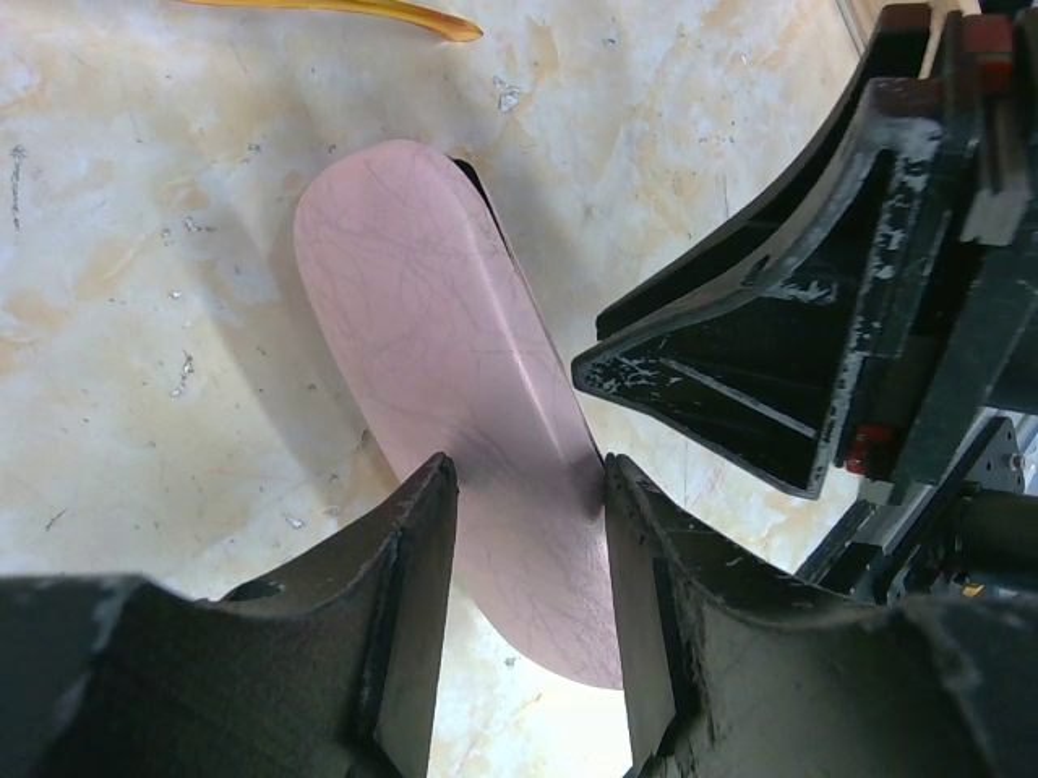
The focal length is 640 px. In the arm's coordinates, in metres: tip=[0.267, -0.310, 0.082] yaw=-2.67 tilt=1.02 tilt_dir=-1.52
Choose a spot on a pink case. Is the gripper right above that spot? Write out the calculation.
Pink case: pixel (419, 292)
Where the gripper would land: (531, 471)
Error right in the image ≈ -0.028 m
Error up in the image ≈ 0.039 m
Image right, in the arm's axes = (cos(yaw), sin(yaw)) = (cos(-2.67), sin(-2.67)) = (-0.891, -0.454)
Image up, in the arm's axes = (-sin(yaw), cos(yaw)) = (0.454, -0.891)
Move = error right × image right + error up × image up = -0.028 × (-0.891, -0.454) + 0.039 × (0.454, -0.891) = (0.043, -0.022) m
Target = tip + move = (0.267, -0.310) + (0.043, -0.022) = (0.310, -0.332) m
Distance to move = √(0.043² + (-0.022)²) = 0.048 m
Lined up (within 0.02 m)? 0.048 ≥ 0.02, so no
